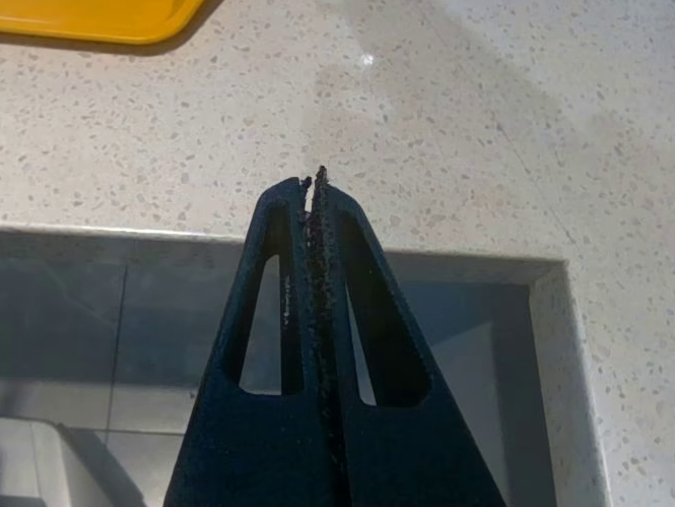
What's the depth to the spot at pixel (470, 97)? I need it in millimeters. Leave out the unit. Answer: 335
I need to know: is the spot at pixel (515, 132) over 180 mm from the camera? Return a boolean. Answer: True
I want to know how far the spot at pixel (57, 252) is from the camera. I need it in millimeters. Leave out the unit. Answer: 283
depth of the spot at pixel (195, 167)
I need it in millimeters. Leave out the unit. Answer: 291
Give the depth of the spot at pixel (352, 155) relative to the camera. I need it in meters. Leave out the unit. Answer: 0.310
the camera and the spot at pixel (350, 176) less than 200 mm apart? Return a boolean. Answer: False
